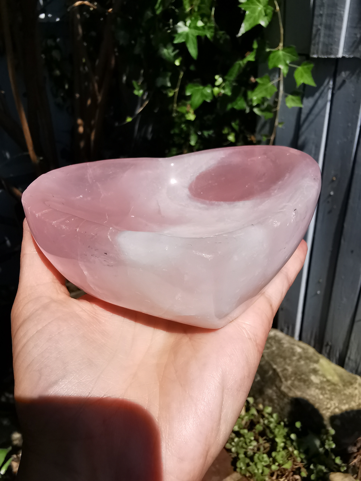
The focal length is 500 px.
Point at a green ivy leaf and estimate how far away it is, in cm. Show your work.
Position in the image: (192, 34)
Edges: (173, 43), (203, 23)
Size in the image = sqrt((203 - 173)**2 + (43 - 23)**2) = 36 px
Actual size ~ 5.0 cm
Distance = focal length * actual size / size in the image = 500 * 5.0 / 36 = 69.4 cm
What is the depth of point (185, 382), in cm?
51.9
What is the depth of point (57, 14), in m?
0.87
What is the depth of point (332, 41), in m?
0.66
